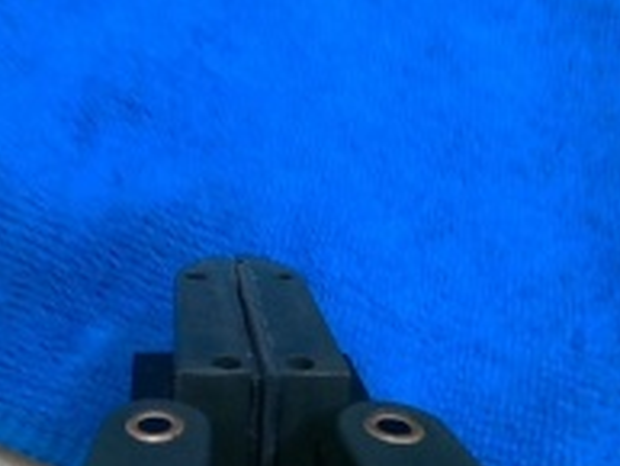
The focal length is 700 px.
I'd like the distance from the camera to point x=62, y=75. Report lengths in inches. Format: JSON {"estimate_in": 5.5}
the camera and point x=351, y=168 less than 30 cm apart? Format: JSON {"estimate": true}
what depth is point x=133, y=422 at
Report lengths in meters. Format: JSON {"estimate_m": 0.069}
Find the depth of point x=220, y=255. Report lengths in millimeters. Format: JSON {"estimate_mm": 119}
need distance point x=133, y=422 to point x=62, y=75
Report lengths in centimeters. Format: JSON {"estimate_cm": 9.3}
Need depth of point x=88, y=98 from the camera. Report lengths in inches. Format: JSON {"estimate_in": 5.4}
